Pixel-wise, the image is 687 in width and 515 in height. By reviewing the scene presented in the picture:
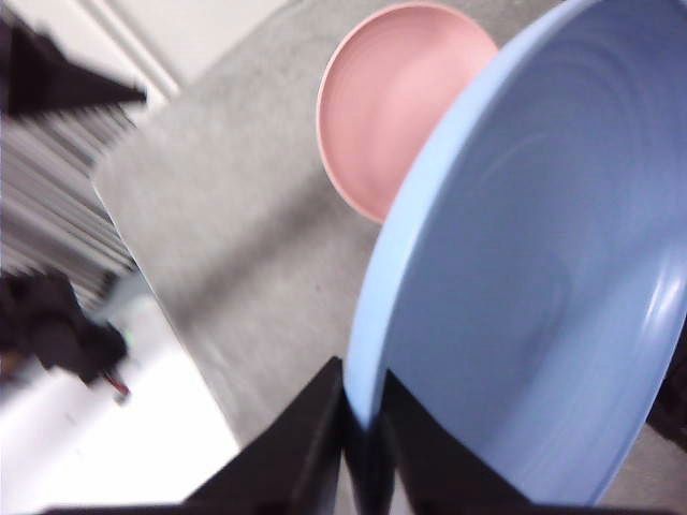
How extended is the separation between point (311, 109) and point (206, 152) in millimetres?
165

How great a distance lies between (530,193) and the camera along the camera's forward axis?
15.2 cm

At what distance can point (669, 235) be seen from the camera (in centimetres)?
19.2

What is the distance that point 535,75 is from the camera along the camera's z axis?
12.8 centimetres

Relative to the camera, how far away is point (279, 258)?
55.2cm

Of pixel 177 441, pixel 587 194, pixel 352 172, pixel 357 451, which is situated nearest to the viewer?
pixel 357 451

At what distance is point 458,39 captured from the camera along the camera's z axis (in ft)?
1.461

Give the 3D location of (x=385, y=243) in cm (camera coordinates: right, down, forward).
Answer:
(0.7, -0.3, 9.5)

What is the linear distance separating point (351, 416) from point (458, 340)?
5.9cm

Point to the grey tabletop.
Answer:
(247, 259)

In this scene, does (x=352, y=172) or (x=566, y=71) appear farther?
(x=352, y=172)

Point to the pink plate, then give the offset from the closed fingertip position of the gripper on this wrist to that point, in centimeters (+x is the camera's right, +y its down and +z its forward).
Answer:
(391, 105), offset (3.6, -17.1, 33.2)

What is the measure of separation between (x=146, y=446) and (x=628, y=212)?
0.484 metres

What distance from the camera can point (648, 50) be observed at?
0.477 ft

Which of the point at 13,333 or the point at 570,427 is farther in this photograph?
the point at 13,333

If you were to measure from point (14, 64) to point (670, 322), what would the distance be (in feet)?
1.063

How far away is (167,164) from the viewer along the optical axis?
712mm

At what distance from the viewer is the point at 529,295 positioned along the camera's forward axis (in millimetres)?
170

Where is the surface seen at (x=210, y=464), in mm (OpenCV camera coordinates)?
(-132, 195, 456)
